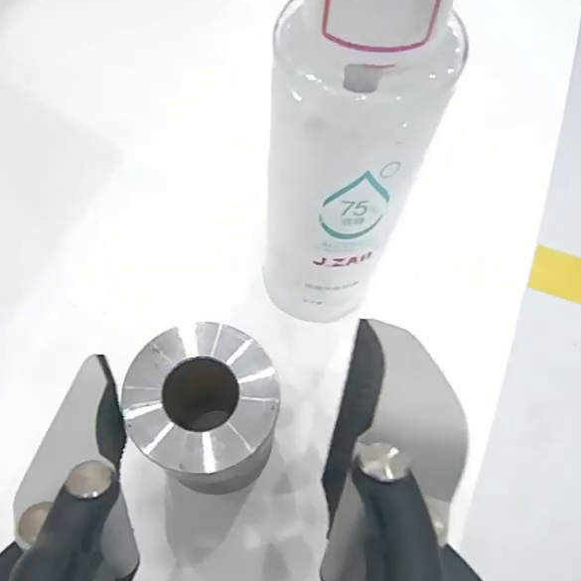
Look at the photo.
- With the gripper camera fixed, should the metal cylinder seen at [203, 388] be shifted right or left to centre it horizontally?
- right
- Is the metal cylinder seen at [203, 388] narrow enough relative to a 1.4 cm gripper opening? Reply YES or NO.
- NO
